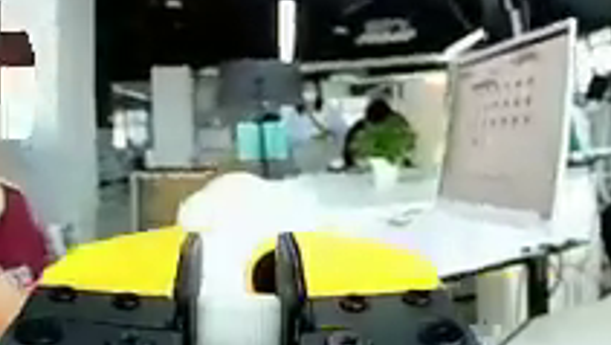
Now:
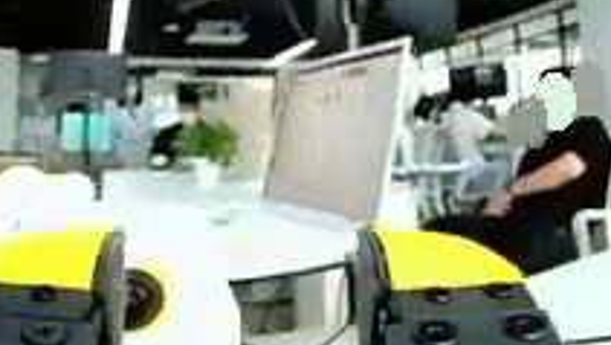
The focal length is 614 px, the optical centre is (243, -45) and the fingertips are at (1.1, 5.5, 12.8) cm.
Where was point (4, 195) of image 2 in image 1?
[198, 210]
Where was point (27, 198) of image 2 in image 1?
[215, 212]
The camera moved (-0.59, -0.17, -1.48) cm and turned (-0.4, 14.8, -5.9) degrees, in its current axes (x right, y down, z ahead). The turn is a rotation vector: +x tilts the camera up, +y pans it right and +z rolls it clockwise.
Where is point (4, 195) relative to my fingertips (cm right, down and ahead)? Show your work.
Match in image 1: (198, 210)
Lens distortion: too large to triangulate
Estimated depth ≈ 18.3 cm
Right of the camera ≈ -8.0 cm
Down from the camera ≈ 8.0 cm
From the fingertips = (right, down, depth) − fingertips = (-8.0, 8.0, 18.3) − (1.1, 5.5, 12.8) = (-9.1, 2.5, 5.5) cm
If I closed now, would that point be between the fingertips? no
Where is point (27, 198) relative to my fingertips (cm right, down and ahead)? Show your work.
Match in image 1: (215, 212)
Lens distortion: too large to triangulate
Estimated depth ≈ 18.3 cm
Right of the camera ≈ -7.2 cm
Down from the camera ≈ 8.1 cm
From the fingertips = (right, down, depth) − fingertips = (-7.2, 8.1, 18.3) − (1.1, 5.5, 12.8) = (-8.3, 2.6, 5.5) cm
If I closed now, would that point be between the fingertips? no
